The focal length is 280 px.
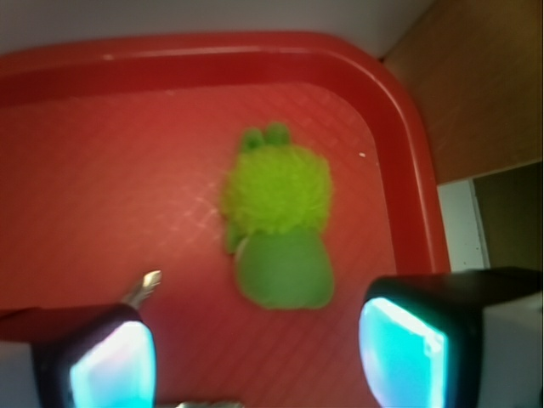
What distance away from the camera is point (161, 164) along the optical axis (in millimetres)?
148

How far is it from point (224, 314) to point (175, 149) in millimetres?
91

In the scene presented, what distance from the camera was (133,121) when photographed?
0.491 ft

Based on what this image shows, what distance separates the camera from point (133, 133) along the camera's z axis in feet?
0.488

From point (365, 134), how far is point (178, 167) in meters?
0.110

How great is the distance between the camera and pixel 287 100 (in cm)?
16.2

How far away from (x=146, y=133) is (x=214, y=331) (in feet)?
0.363

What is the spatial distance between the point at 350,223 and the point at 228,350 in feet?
0.311

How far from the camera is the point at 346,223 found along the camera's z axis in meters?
0.159

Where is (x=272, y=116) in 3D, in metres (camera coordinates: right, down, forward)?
(0.008, -0.052, 0.159)

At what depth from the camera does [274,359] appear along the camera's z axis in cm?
14.4

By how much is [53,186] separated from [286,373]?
0.511 ft

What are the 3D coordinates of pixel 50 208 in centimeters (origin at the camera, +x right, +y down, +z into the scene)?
(-10.7, 0.0, 13.8)

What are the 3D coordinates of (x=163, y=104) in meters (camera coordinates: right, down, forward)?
(-0.052, -0.057, 0.153)

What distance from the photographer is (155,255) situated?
0.468ft

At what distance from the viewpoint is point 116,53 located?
0.134 metres

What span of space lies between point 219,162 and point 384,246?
0.343 ft

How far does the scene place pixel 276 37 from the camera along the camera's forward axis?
145mm
